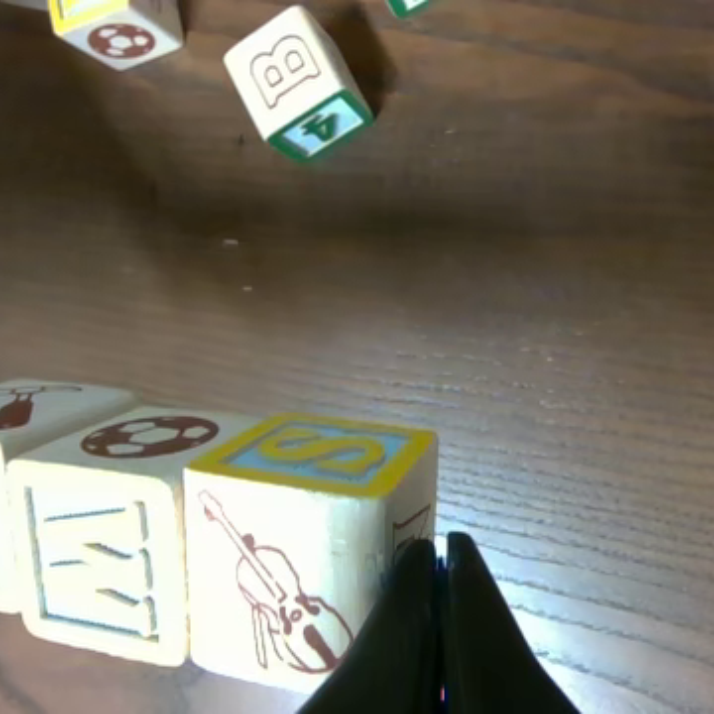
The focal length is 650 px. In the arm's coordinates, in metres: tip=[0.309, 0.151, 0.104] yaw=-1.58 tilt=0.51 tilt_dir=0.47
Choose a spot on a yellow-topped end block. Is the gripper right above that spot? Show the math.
Yellow-topped end block: at (298, 536)
Where the gripper would land: (511, 471)
Gap right in the image ≈ -0.013 m
Gap up in the image ≈ 0.011 m, ignoring height (the point only appears below the landing spot because of the viewpoint)
Image right, in the arm's axes = (cos(yaw), sin(yaw)) = (cos(-1.58), sin(-1.58)) = (-0.009, -1.000)
Image up, in the arm's axes = (-sin(yaw), cos(yaw)) = (1.000, -0.009)
Move = gap right × image right + gap up × image up = -0.013 × (-0.009, -1.000) + 0.011 × (1.000, -0.009) = (0.011, 0.013) m
Target = tip + move = (0.309, 0.151) + (0.011, 0.013) = (0.320, 0.164) m
Length of the move = √(0.011² + 0.013²) = 0.017 m
Lined up (within 0.02 m)? 0.017 < 0.02, so yes
